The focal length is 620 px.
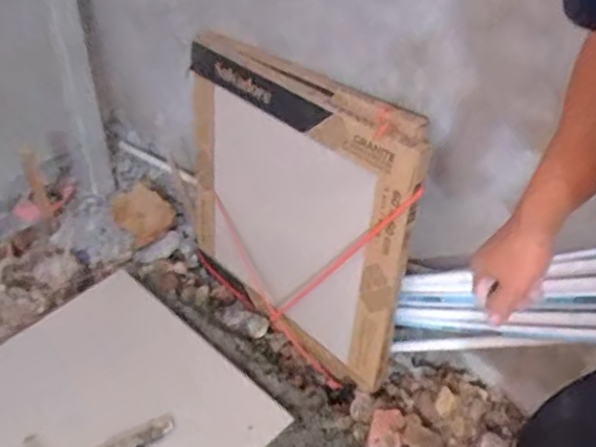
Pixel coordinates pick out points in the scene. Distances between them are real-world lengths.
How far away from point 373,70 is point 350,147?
0.136 metres

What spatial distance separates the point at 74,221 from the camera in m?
1.765

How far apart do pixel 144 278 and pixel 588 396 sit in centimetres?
121.4

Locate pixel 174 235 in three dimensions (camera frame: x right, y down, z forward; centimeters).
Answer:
(-33.8, 3.1, 168.7)

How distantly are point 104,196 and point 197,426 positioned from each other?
906 millimetres

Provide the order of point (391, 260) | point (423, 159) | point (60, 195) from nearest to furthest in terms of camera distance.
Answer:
point (423, 159)
point (391, 260)
point (60, 195)

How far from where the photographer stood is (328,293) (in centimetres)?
121.9

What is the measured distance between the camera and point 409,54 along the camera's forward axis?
40.00 inches

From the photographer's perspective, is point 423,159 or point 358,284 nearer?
point 423,159

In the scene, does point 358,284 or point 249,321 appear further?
point 249,321

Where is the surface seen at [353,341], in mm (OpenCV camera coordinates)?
(114, 243, 1270)

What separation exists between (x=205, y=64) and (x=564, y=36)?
29.80 inches

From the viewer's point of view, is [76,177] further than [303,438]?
Yes

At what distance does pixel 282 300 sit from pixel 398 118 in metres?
0.562

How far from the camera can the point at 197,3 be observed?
1.571 m

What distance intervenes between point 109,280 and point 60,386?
0.313 m

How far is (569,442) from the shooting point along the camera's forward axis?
1.983ft

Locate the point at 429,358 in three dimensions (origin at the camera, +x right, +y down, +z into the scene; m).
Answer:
(0.287, 0.294, 1.344)

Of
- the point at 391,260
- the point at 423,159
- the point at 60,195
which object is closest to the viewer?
the point at 423,159

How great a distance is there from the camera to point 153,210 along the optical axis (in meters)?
1.721

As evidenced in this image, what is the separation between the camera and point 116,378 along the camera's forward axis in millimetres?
1341

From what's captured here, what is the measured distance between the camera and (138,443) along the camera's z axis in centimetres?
116.0

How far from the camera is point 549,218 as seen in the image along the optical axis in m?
0.520
